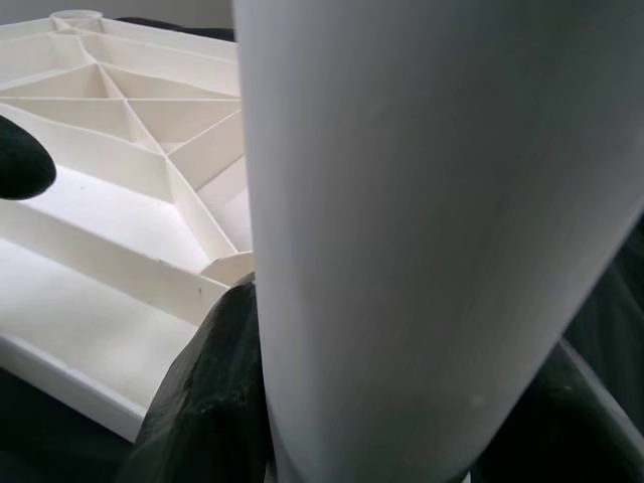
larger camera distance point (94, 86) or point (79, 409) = Point (94, 86)
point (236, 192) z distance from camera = 10 inches
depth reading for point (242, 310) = 3 inches
